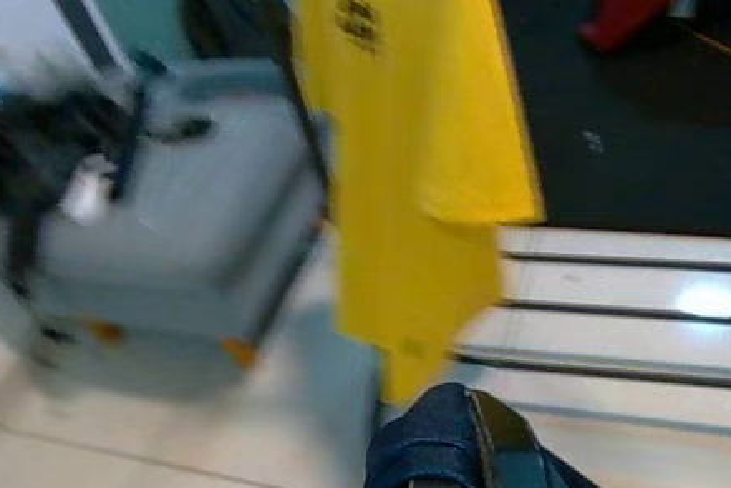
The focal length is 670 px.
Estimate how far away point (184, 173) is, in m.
0.974
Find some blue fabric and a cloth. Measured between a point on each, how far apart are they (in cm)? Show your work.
Blue fabric: pixel (431, 444), depth ≈ 8.4 cm
Cloth: pixel (398, 42), depth ≈ 47.2 cm
Gap in the image plane ≈ 21.4 cm
Depth gap = 47.2 - 8.4 = 38.8 cm
Distance = sqrt(gap in the image plane^2 + depth gap^2) = sqrt(21.4^2 + 38.8^2) = 44.3 cm
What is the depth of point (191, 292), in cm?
93.9
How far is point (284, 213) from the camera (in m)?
1.041
